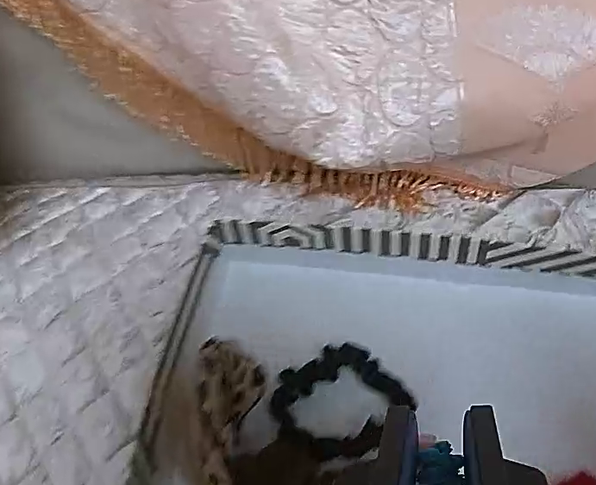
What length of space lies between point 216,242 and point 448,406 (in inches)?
5.94

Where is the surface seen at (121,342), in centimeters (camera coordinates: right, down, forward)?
(-10.7, 5.5, 29.9)

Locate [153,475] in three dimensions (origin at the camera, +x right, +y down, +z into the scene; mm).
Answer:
(-71, 102, 222)

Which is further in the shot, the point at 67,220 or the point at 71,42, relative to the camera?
the point at 67,220

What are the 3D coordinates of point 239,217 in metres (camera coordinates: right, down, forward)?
(-0.040, -0.017, 0.357)

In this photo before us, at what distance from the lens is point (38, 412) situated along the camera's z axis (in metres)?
0.277

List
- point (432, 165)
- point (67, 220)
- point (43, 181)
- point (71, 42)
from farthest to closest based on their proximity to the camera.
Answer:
point (43, 181) > point (67, 220) > point (71, 42) > point (432, 165)

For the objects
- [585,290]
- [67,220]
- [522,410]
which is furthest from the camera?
[67,220]

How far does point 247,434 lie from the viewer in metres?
0.242

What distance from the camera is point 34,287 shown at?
0.340m

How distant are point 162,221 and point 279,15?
0.541 feet

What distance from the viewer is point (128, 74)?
329mm

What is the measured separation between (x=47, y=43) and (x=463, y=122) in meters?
0.295

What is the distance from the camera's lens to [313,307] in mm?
285

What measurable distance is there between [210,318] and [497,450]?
212 mm

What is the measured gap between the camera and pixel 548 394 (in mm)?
234

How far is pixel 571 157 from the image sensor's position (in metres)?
0.284

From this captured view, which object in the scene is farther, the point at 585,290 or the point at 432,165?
the point at 432,165

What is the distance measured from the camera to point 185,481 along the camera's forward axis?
22.4 centimetres

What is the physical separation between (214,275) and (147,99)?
13.7 centimetres

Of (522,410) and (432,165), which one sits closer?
(522,410)

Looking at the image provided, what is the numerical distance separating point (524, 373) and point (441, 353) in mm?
44

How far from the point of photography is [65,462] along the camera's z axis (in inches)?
10.05
